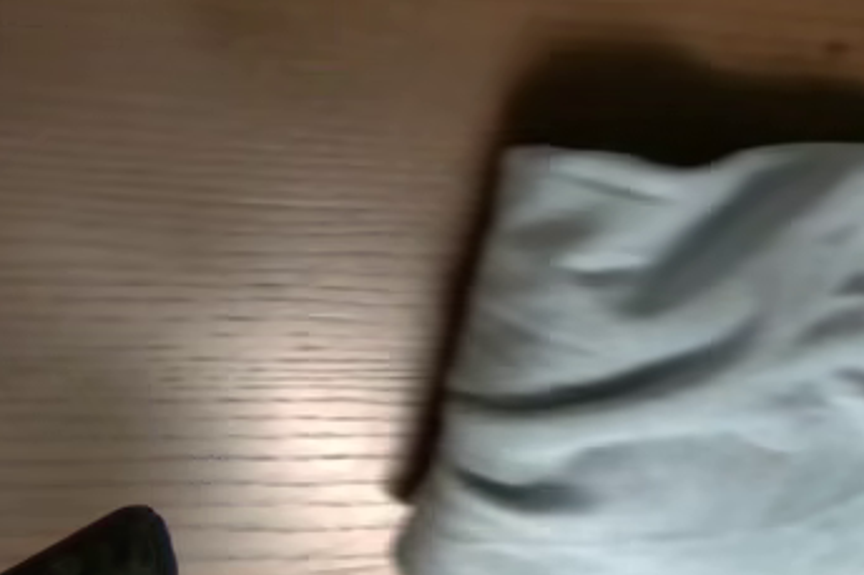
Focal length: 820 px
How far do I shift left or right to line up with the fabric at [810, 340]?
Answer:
2.6 inches to the right.
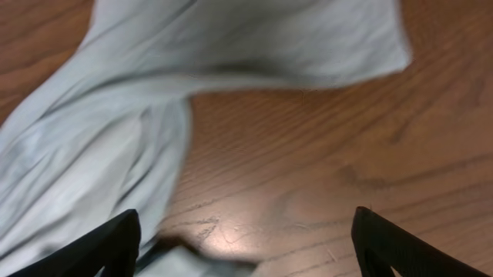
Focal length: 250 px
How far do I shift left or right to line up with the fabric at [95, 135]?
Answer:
5.4 inches to the left.
